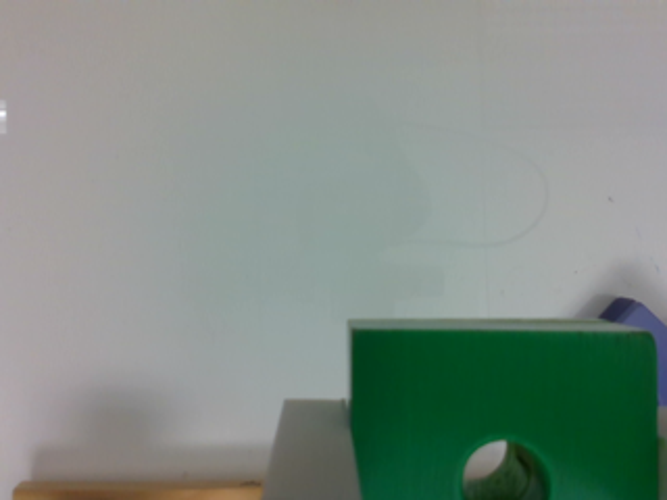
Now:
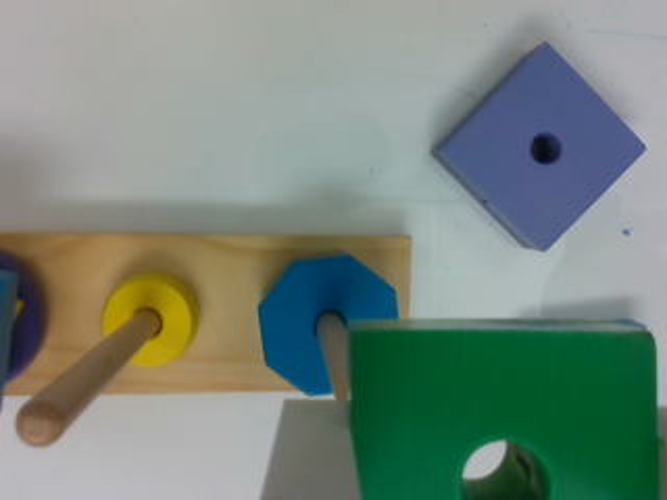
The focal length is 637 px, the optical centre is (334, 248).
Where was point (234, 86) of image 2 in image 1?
[336, 332]
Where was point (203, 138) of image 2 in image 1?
[306, 381]
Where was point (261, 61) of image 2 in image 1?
[362, 309]
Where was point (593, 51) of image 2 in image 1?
out of view
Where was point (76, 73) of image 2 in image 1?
[191, 325]
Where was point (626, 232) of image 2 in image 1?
out of view
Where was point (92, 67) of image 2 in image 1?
[207, 319]
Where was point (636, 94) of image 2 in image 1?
out of view
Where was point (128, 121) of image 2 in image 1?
[238, 367]
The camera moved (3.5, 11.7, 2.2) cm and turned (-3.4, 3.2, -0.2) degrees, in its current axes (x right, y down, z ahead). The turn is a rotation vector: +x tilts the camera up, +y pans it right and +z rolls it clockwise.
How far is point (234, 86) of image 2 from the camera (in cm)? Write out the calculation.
Same point in image 1: (336, 332)
Lens distortion: small
Without the rotation = (336, 332) rotated by (3.4, -3.2, 0.2) degrees = (300, 294)
Shift in y = 294 - 86 = 208 px
Pixels from centre = 294 - 248 = 46 px
Depth = (focal length × move down - pixels from centre × move ahead) / shift = (637 × 11.7 - 46 × 2.2) / 208 = (7452.9 - 101.2) / 208 = 7351.7 / 208 = 35.3 cm
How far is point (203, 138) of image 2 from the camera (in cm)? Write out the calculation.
Same point in image 1: (306, 381)
Lens distortion: small
Without the rotation = (306, 381) rotated by (3.4, -3.2, 0.2) degrees = (270, 342)
Shift in y = 342 - 138 = 204 px
Pixels from centre = 342 - 248 = 94 px
Depth = (focal length × move down - pixels from centre × move ahead) / shift = (637 × 11.7 - 94 × 2.2) / 204 = (7452.9 - 206.8) / 204 = 7246.1 / 204 = 35.5 cm
